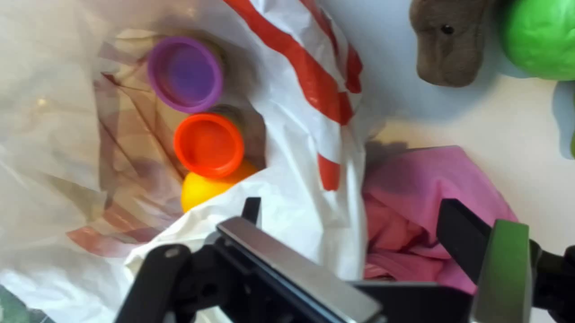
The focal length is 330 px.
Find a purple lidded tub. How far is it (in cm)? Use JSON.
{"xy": [185, 74], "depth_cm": 22.2}
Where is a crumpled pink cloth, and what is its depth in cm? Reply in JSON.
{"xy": [431, 179], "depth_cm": 25.4}
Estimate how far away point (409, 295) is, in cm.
8.8
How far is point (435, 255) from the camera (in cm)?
26.8
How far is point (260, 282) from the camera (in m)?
0.092
